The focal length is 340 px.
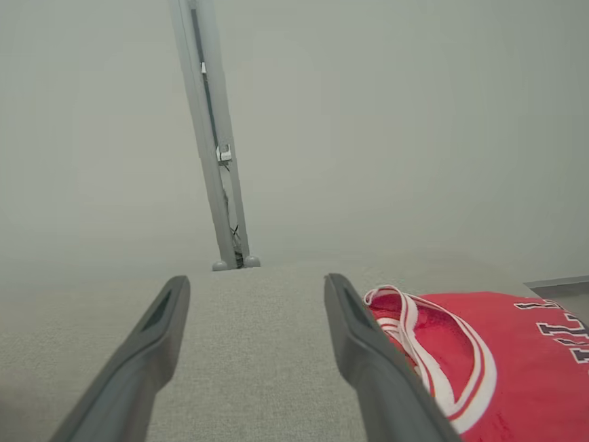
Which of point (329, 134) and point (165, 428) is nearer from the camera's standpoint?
point (165, 428)

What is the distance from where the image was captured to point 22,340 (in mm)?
342

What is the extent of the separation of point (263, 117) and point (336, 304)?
640 millimetres

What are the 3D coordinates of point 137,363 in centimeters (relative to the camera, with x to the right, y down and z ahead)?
(-3.4, 3.1, 6.7)

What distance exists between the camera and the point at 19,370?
0.296 meters

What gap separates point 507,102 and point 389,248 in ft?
1.204

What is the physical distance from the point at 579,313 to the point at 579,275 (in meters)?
0.105

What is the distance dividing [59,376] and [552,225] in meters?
1.004

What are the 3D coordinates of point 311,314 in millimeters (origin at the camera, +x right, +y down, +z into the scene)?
(18, 104, 367)

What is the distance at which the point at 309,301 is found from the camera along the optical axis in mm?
392

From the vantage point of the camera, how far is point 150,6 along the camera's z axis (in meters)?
0.593

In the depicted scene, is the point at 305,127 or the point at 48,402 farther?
the point at 305,127

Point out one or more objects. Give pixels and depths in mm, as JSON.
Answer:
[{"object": "jersey", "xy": [531, 364], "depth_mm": 264}]

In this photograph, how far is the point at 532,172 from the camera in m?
0.790

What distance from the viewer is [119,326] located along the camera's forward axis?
0.359m

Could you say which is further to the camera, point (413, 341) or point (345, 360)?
point (413, 341)

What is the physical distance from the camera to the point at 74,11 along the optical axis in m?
0.574

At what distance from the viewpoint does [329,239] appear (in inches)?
31.49
